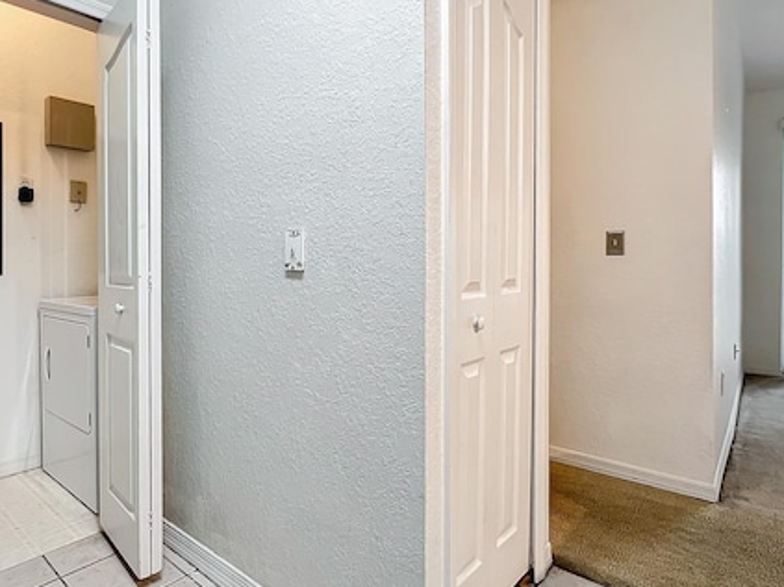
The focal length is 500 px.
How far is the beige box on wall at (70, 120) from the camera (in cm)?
267.6
